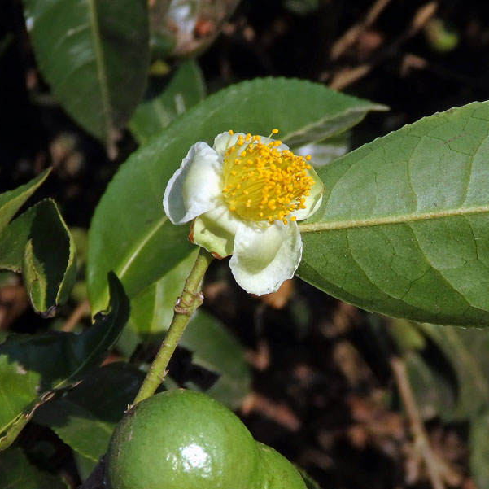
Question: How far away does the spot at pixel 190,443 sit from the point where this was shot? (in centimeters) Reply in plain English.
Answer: Looking through the camera, the spot at pixel 190,443 is about 17.5 centimetres away.

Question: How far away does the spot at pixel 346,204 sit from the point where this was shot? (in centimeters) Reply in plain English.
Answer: Looking through the camera, the spot at pixel 346,204 is about 20.6 centimetres away.

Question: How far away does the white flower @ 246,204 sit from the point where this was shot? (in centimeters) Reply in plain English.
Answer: Looking through the camera, the white flower @ 246,204 is about 19.6 centimetres away.

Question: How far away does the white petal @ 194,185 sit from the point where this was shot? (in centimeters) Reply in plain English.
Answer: Looking through the camera, the white petal @ 194,185 is about 20.0 centimetres away.

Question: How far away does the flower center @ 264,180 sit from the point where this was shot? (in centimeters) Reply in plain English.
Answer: Looking through the camera, the flower center @ 264,180 is about 19.9 centimetres away.

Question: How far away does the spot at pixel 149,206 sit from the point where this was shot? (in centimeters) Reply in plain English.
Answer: Looking through the camera, the spot at pixel 149,206 is about 23.4 centimetres away.

